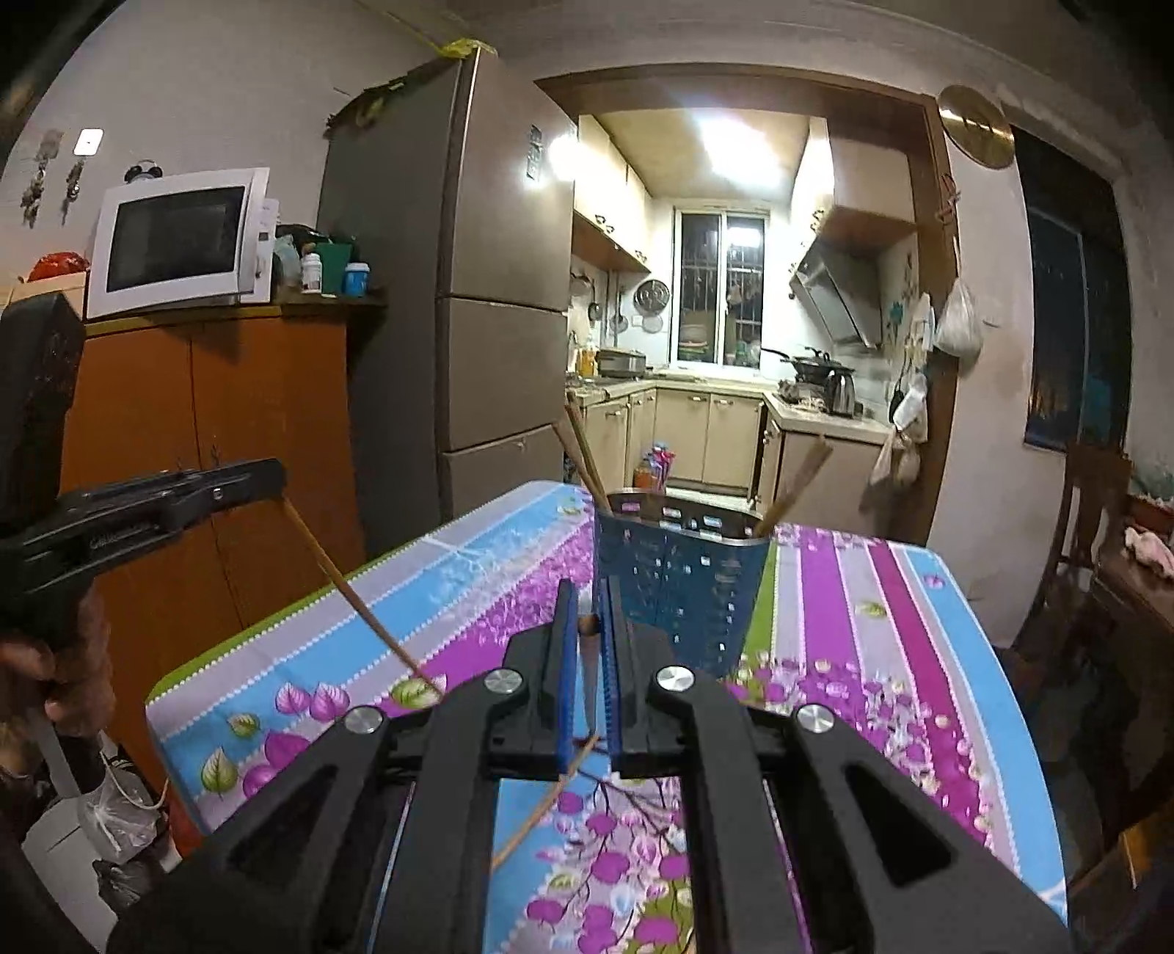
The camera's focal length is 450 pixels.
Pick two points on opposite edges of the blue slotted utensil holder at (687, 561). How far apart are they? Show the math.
Actual size ~ 13.9 cm
Edge pixels: (594, 561), (754, 600)
Apparent size = sqrt((754 - 594)**2 + (600 - 561)**2) = 165 px
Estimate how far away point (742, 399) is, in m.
2.971
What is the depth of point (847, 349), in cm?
240.6
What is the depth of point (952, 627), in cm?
39.9
